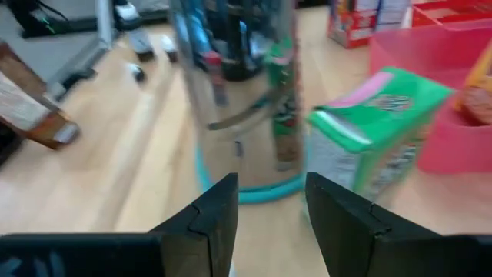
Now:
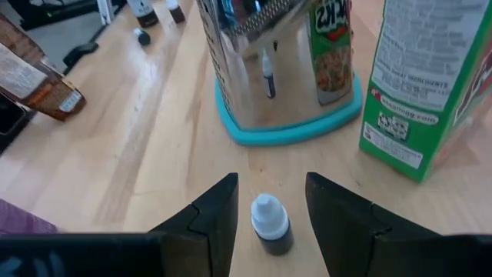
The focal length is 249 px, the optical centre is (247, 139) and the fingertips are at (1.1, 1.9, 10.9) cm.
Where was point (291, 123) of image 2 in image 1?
[252, 185]
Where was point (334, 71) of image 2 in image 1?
[290, 147]
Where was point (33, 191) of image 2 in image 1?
[24, 216]
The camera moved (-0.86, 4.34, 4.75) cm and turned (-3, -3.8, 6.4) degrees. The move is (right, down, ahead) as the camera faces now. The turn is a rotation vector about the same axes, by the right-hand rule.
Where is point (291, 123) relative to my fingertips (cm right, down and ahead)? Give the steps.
Match in image 1: (252, 185)
Lens distortion: small
Without the rotation = (252, 185) rotated by (3, 3.8, -6.4) degrees = (273, 170)
Shift in y = 170 - 123 = 47 px
Pixels from centre = 170 - 139 = 31 px
Depth = (focal length * move down - pixels from centre * move ahead) / shift = (249 * 4.34 - 31 * 4.75) / 47 = (1080.66 - 147.25) / 47 = 933.41 / 47 = 19.9 cm
Right of the camera = (x - centre x) * depth / focal length = (291 - 247) * 19.9 / 249 = 3.5 cm
Down from the camera = (y - centre y) * depth / focal length = (123 - 139) * 19.9 / 249 = -1.3 cm
From the fingertips = (right, down, depth) - fingertips = (3.5, -1.3, 19.9) - (1.1, 1.9, 10.9) = (2.4, -3.2, 9.0) cm
Would closing now pinch that exact spot? no
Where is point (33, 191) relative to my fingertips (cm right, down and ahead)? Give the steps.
Match in image 1: (24, 216)
Lens distortion: small
Without the rotation = (24, 216) rotated by (3, 3.8, -6.4) degrees = (64, 220)
Shift in x = 64 - 33 = 31 px
Pixels from centre = 64 - 247 = -183 px
Depth = (focal length * move right - pixels from centre * move ahead) / shift = (249 * (-0.86) - (-183) * 4.75) / 31 = (-214.14 - (-869.25)) / 31 = 655.11 / 31 = 21.1 cm
Right of the camera ~ -18.3 cm
Down from the camera ~ 4.4 cm
From the fingertips = (right, down, depth) - fingertips = (-18.3, 4.4, 21.1) - (1.1, 1.9, 10.9) = (-19.4, 2.5, 10.2) cm
Would closing now pinch that exact spot? no
